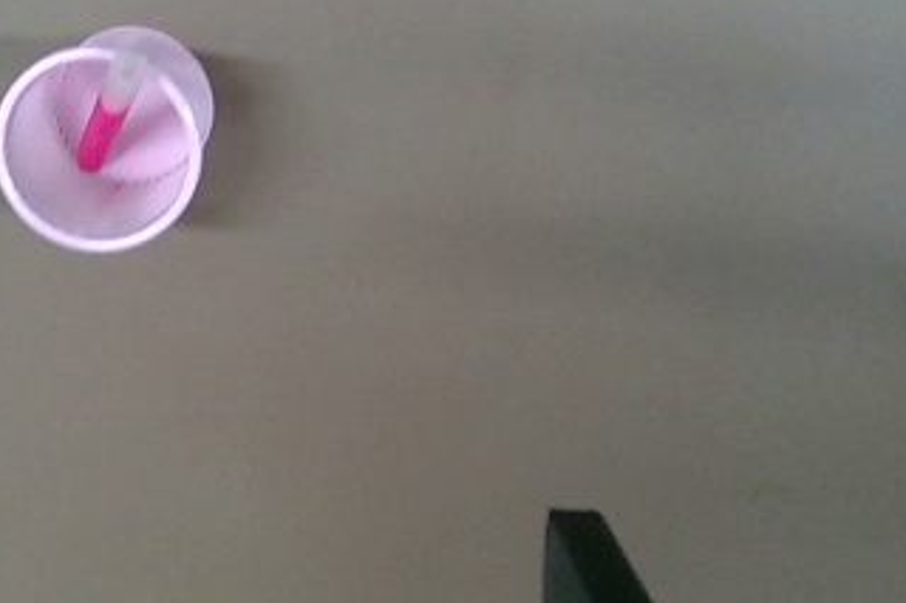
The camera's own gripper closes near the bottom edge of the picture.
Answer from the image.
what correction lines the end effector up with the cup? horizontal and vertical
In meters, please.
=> left 0.106 metres and up 0.019 metres
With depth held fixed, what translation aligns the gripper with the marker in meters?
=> left 0.076 metres and up 0.046 metres
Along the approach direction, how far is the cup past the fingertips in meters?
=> ~0.330 metres
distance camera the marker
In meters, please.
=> ~0.509 metres
